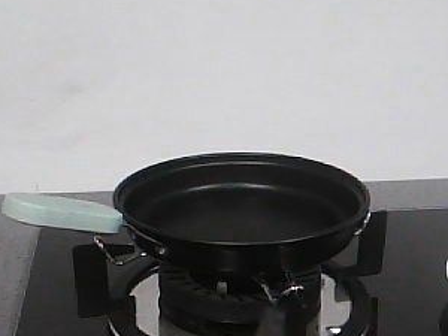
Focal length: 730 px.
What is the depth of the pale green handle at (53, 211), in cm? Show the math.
Real span: about 6.4 cm
Opposite edges: (2, 204), (122, 221)
Span in pixels = sqrt((122 - 2)^2 + (221 - 204)^2) = 121 px
Distance = focal length * real span / span in pixels = 730 * 6.4 / 121 = 38.6 cm
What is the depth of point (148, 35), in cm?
68.2
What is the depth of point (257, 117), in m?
0.736
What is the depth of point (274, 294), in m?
0.420
